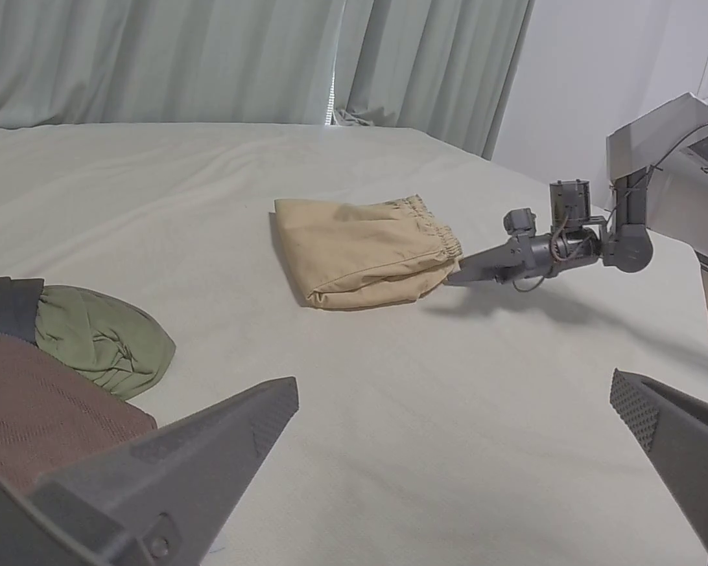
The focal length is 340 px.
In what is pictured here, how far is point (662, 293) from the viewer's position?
1.681 ft

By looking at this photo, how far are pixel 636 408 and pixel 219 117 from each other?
1346 mm

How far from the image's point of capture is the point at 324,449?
0.27 meters

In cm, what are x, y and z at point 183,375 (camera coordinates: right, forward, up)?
(-15.4, 30.0, -8.5)

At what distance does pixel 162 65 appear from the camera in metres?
0.90

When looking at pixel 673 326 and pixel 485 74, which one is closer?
pixel 673 326

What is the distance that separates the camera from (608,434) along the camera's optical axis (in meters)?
0.27

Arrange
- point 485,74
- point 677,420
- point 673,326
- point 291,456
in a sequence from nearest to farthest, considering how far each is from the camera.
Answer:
point 677,420, point 291,456, point 673,326, point 485,74

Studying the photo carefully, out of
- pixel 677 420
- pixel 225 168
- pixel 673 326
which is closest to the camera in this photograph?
pixel 677 420

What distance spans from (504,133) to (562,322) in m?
2.03

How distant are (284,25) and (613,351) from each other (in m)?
1.36

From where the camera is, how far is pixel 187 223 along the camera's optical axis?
50.3cm

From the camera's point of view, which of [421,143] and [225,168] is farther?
[421,143]

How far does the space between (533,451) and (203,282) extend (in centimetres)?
38.9

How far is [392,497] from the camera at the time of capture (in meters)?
0.24

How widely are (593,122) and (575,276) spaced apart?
5.650 feet

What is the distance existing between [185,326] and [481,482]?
0.31m

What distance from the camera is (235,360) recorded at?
0.33 meters

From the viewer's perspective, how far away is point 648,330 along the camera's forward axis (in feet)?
1.34

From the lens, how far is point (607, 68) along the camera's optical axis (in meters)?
1.34

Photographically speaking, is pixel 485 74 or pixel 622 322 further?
pixel 485 74

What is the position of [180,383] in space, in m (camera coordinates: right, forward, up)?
(-0.154, 0.294, -0.090)

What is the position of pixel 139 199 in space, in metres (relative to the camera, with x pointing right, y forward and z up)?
(-0.367, 0.531, 0.122)
